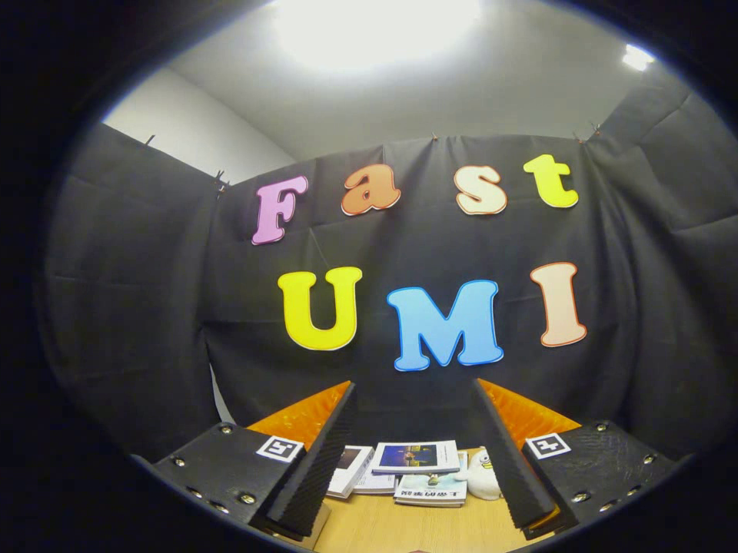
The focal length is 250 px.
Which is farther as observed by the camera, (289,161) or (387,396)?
(289,161)

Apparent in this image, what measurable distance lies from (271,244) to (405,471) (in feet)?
3.607

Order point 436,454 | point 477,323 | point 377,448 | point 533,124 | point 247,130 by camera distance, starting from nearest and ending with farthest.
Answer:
1. point 436,454
2. point 377,448
3. point 477,323
4. point 533,124
5. point 247,130

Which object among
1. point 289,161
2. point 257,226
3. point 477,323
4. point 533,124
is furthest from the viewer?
point 289,161

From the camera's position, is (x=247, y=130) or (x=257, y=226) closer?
(x=257, y=226)

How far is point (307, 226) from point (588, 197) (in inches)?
48.86

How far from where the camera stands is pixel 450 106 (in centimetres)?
167.4

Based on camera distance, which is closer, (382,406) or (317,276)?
(382,406)

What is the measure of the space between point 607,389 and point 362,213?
1.283 metres

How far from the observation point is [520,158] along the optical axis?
87.0 centimetres

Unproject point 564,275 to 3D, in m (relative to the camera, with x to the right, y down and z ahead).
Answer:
(0.691, -0.013, 0.705)

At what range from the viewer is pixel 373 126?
206.5 cm

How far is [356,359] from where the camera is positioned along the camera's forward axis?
2.784 ft

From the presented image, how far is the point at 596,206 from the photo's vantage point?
69.9 centimetres

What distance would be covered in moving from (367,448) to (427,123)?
2.692 metres

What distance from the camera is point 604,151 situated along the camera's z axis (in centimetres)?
64.8

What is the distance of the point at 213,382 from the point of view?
41.58 inches

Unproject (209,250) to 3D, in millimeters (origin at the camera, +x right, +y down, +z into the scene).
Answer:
(-913, -172, 1218)

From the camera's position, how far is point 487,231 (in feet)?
2.720

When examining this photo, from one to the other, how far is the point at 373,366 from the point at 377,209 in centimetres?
68.5

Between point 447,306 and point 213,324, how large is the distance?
3.630ft

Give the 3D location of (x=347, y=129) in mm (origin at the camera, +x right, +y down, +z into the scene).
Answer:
(-297, -1679, 2124)

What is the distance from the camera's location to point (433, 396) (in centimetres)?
74.4
